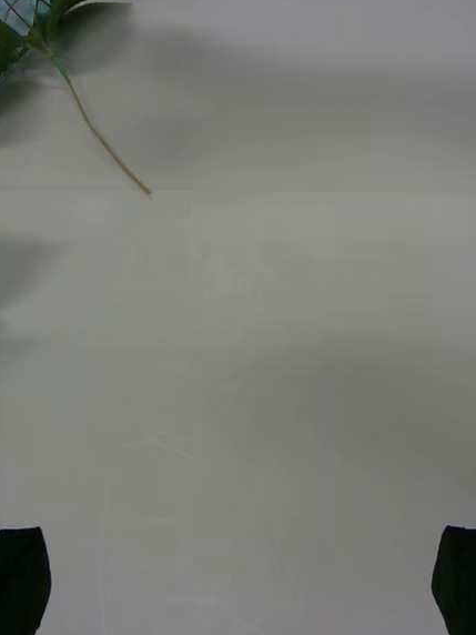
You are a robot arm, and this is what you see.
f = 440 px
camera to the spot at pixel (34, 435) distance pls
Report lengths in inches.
12.5 inches

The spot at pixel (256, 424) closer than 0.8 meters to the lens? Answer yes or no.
yes

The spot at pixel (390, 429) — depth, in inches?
12.1 inches

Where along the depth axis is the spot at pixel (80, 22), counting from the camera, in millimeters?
459 millimeters

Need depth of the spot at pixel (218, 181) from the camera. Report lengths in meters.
0.383 meters

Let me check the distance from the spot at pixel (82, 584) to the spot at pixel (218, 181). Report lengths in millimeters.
324 millimeters

